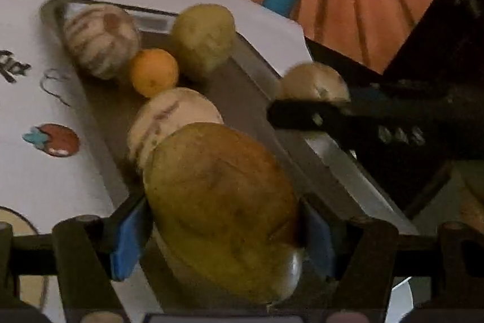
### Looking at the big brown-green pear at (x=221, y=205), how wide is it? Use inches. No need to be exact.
2 inches.

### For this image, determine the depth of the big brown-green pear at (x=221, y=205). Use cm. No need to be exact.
13 centimeters.

